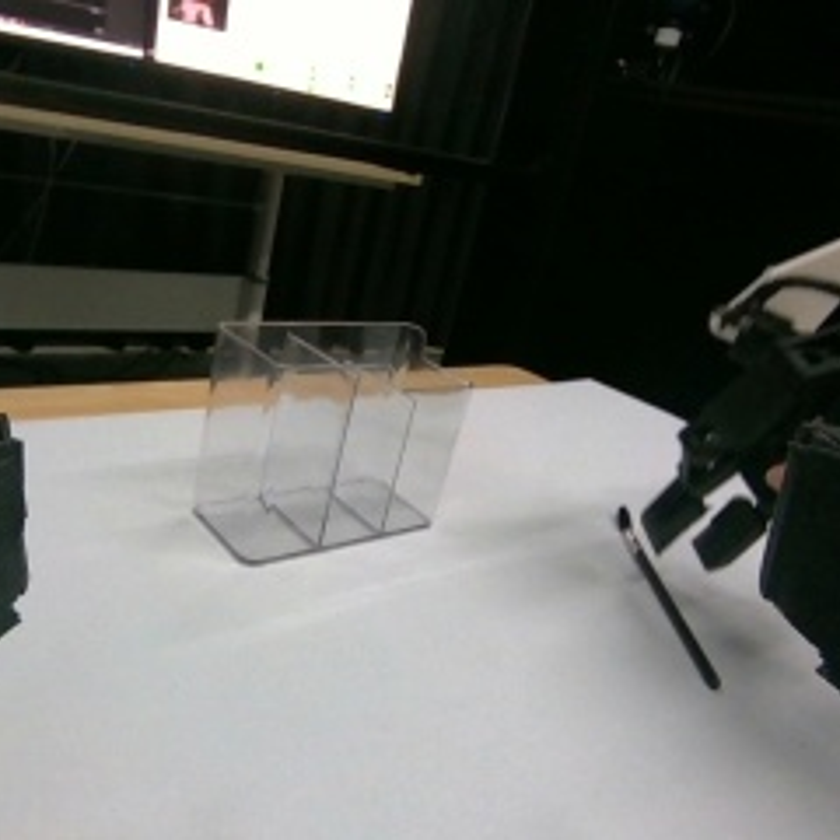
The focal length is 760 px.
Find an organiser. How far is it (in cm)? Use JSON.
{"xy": [334, 418], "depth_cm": 35.1}
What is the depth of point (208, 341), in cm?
249.6
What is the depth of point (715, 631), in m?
0.39
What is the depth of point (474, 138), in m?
2.45
